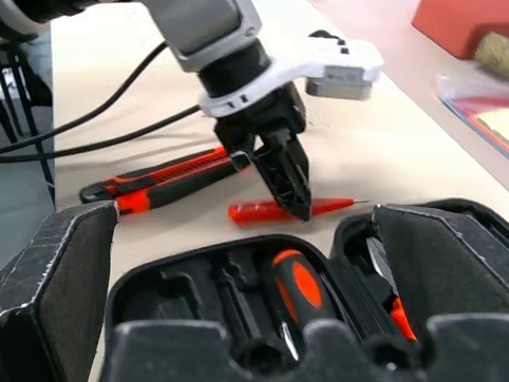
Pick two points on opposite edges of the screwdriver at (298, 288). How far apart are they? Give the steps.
True size ≈ 2.6 cm
Edge pixels: (280, 296), (320, 280)
Size in the image = √((320 − 280)² + (296 − 280)²) = 43 px
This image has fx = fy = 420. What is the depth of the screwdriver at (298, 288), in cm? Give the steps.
Depth = focal length × true size / size in the image = 420 × 2.6 / 43 = 25.4 cm
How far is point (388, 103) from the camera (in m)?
0.46
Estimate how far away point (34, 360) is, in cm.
6.1
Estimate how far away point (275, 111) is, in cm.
26.9
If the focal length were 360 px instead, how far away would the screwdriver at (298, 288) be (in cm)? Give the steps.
Depth = focal length × true size / size in the image = 360 × 2.6 / 43 = 21.8 cm
